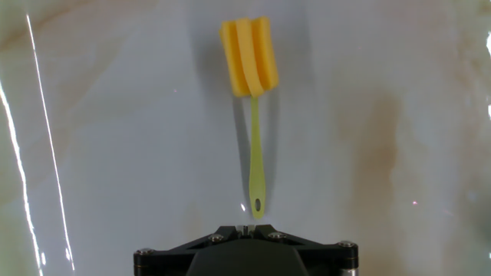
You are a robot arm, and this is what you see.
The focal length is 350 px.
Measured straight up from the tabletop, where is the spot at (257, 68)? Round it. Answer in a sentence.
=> Measured up from the tabletop, the spot at (257, 68) is at 0.04 m.
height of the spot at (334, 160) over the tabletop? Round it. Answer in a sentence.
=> Relative to the tabletop, the height of the spot at (334, 160) is 0.00 m.
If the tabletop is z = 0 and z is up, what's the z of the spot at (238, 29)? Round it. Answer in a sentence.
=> Measured up from the tabletop, the spot at (238, 29) is at 0.04 m.
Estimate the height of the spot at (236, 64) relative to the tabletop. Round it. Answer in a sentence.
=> Relative to the tabletop, the height of the spot at (236, 64) is 0.04 m.
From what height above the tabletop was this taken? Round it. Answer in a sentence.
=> The camera is 0.36 m above the tabletop.
